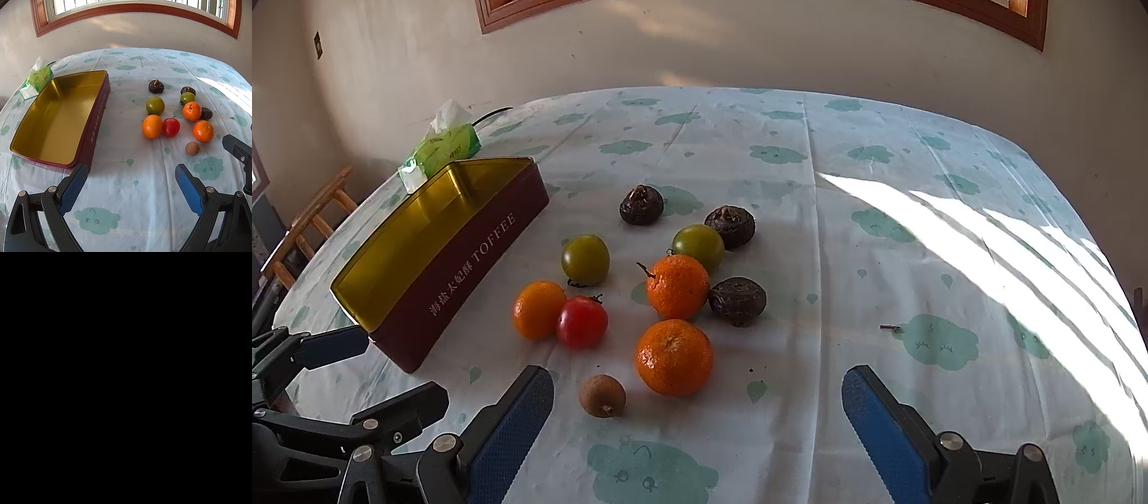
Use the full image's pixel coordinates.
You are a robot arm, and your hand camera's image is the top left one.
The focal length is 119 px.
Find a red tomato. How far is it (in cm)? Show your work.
Pixel: (171, 127)
Opposite edges: (171, 117), (171, 137)
Size in pixels = 137 - 117 = 20 px
Physical size: about 3.4 cm
Depth = focal length * physical size / size in pixels = 119 * 3.4 / 20 = 20.2 cm
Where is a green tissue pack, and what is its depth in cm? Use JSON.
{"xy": [38, 79], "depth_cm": 29.4}
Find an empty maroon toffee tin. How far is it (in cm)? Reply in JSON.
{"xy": [100, 116], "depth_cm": 22.0}
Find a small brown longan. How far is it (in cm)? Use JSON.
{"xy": [192, 148], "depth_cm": 17.1}
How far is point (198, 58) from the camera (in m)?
0.465
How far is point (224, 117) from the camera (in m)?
0.234
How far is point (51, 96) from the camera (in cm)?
27.3
